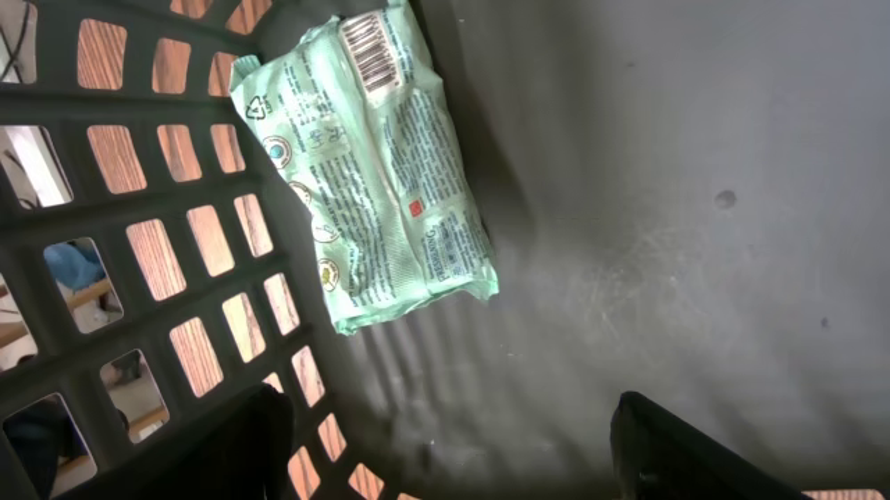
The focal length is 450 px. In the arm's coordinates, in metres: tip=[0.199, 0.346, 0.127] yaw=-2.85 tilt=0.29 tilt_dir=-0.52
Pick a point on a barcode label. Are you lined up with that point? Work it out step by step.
Barcode label: pixel (363, 34)
Where the gripper would land: (485, 291)
Error right in the image ~ -0.046 m
Error up in the image ~ 0.091 m
Image right, in the arm's axes = (cos(yaw), sin(yaw)) = (cos(-2.85), sin(-2.85)) = (-0.958, -0.287)
Image up, in the arm's axes = (-sin(yaw), cos(yaw)) = (0.287, -0.958)
Move = error right * image right + error up * image up = -0.046 * (-0.958, -0.287) + 0.091 * (0.287, -0.958) = (0.070, -0.074) m
Goal = tip + move = (0.199, 0.346) + (0.070, -0.074) = (0.269, 0.272) m
Length of the move = sqrt(0.070**2 + (-0.074)**2) = 0.102 m
Lined up (within 0.02 m)? 0.102 >= 0.02, so no
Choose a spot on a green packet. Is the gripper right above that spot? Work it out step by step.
Green packet: pixel (341, 109)
Where the gripper would land: (485, 291)
Error right in the image ~ -0.055 m
Error up in the image ~ 0.066 m
Image right, in the arm's axes = (cos(yaw), sin(yaw)) = (cos(-2.85), sin(-2.85)) = (-0.958, -0.287)
Image up, in the arm's axes = (-sin(yaw), cos(yaw)) = (0.287, -0.958)
Move = error right * image right + error up * image up = -0.055 * (-0.958, -0.287) + 0.066 * (0.287, -0.958) = (0.072, -0.047) m
Goal = tip + move = (0.199, 0.346) + (0.072, -0.047) = (0.271, 0.299) m
Length of the move = sqrt(0.072**2 + (-0.047)**2) = 0.086 m
Lined up (within 0.02 m)? 0.086 >= 0.02, so no
